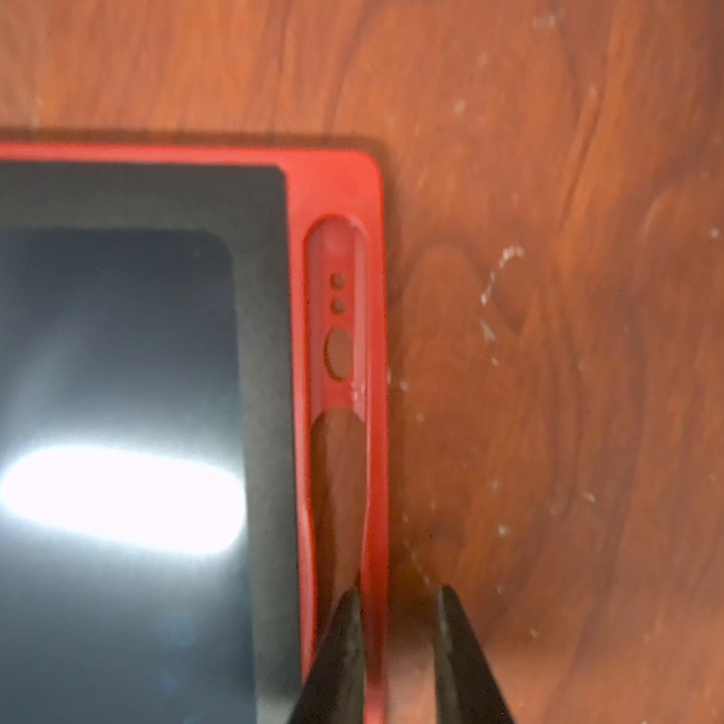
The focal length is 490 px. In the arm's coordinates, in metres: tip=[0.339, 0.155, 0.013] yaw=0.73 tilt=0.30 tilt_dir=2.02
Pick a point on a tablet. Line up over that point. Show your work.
Tablet: pixel (21, 562)
Going straight down, the gripper lands at: (412, 622)
Offset right in the picture ≈ -0.069 m
Offset up in the picture ≈ 0.016 m
Picture right, in the arm's axes = (cos(yaw), sin(yaw)) = (cos(0.73), sin(0.73)) = (0.745, 0.667)
Picture up, in the arm's axes = (-sin(yaw), cos(yaw)) = (-0.667, 0.745)
Move = offset right × picture right + offset up × picture up = -0.069 × (0.745, 0.667) + 0.016 × (-0.667, 0.745) = (-0.062, -0.034) m
Goal = tip + move = (0.339, 0.155) + (-0.062, -0.034) = (0.277, 0.121) m
Length of the move = √((-0.062)² + (-0.034)²) = 0.071 m
Lined up to begin with (within 0.02 m)? 0.071 ≥ 0.02, so no
